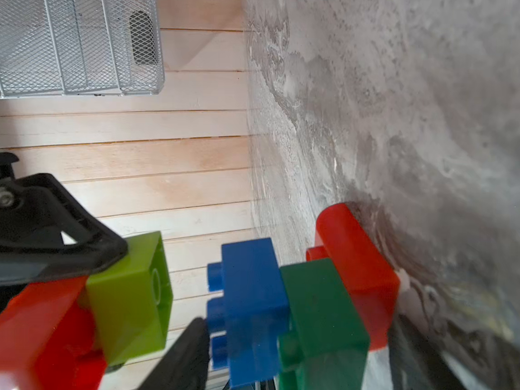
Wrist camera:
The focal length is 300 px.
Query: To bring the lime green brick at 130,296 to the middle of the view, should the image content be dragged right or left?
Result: Right
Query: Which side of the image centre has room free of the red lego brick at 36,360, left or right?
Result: Right
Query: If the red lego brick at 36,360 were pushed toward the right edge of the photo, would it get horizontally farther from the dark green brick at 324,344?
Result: No
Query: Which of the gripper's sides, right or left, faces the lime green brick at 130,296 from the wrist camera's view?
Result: Left
